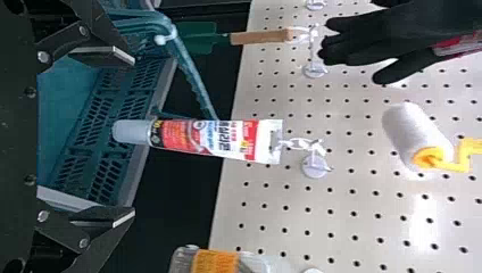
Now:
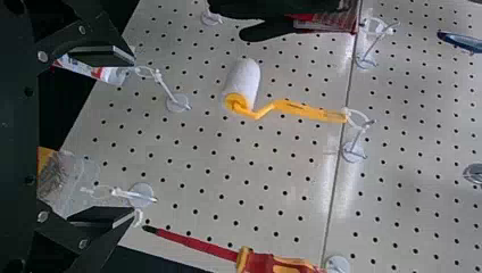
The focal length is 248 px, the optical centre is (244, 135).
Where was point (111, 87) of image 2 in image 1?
[241, 164]
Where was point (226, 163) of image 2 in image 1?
[399, 226]
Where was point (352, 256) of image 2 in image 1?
out of view
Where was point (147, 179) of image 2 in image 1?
[312, 262]
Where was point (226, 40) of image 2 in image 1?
[341, 88]
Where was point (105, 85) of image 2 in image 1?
[235, 164]
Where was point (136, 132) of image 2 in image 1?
[283, 208]
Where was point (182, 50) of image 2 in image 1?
[298, 110]
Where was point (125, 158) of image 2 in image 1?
[280, 241]
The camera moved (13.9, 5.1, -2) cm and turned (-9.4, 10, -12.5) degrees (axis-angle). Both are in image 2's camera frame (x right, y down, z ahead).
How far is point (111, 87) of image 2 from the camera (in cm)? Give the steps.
Match in image 1: (241, 164)
Lens distortion: small
Corrected for the turn = (241, 164) rotated by (9.4, -10, 12.5) degrees = (196, 117)
Parallax in x = 196 − 111 = 85 px
Pixels from centre = 196 − 244 = -48 px
Depth = (focal length × move right − pixels from centre × move ahead) / parallax = (248 × 13.9 − (-48) × (-2)) / 85 = (3447.2 − 96) / 85 = 3351.2 / 85 = 39.4 cm
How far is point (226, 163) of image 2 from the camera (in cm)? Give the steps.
Match in image 1: (399, 226)
Lens distortion: small
Corrected for the turn = (399, 226) rotated by (9.4, -10, 12.5) degrees = (323, 200)
Parallax in x = 323 − 226 = 97 px
Pixels from centre = 323 − 244 = 79 px
Depth = (focal length × move right − pixels from centre × move ahead) / parallax = (248 × 13.9 − 79 × (-2)) / 97 = (3447.2 − (-158)) / 97 = 3605.2 / 97 = 37.2 cm
